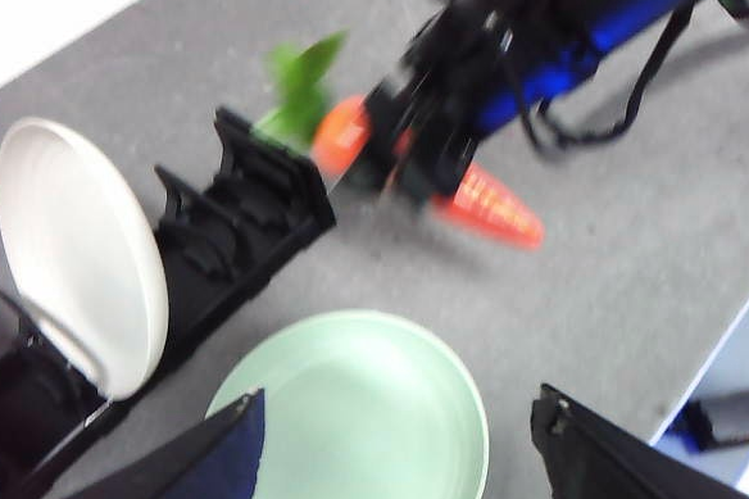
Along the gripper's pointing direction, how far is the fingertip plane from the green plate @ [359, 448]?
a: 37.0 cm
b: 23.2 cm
b
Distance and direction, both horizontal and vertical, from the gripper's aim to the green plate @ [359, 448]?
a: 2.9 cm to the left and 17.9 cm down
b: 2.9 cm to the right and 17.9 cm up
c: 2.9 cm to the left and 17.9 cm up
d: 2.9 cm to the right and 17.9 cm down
a
